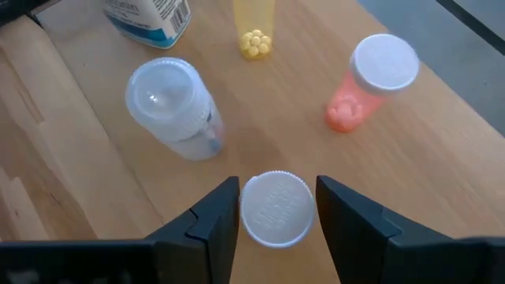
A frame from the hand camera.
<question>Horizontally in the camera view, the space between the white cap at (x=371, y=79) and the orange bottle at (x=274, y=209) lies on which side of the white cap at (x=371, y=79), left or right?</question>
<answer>Left</answer>
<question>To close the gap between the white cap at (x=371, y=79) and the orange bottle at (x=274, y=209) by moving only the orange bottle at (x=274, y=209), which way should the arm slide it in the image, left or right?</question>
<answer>Right</answer>
